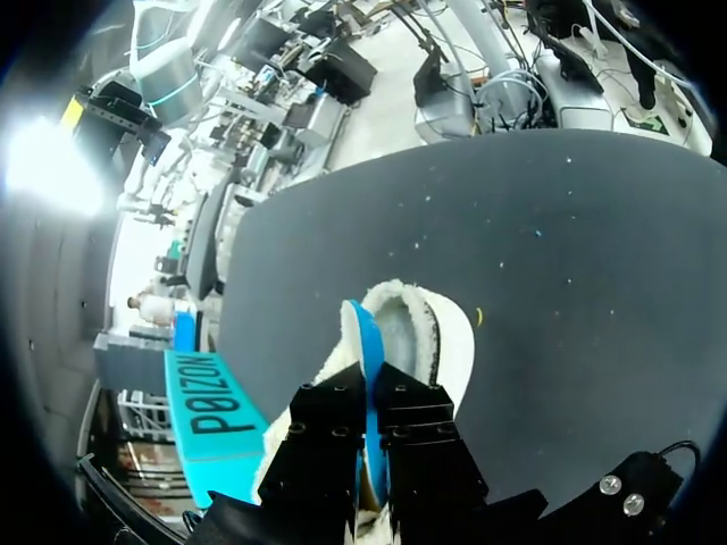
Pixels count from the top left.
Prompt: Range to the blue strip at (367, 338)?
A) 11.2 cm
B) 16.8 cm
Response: A) 11.2 cm

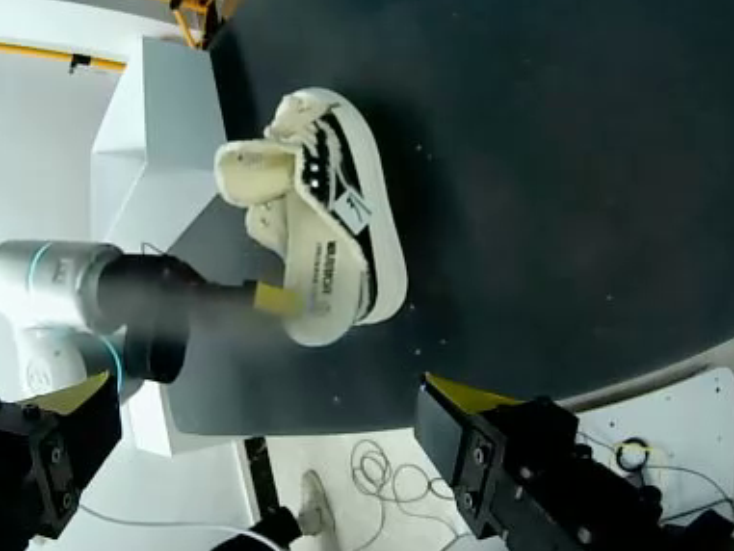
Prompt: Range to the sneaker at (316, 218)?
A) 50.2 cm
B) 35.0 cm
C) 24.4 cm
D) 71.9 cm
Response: B) 35.0 cm

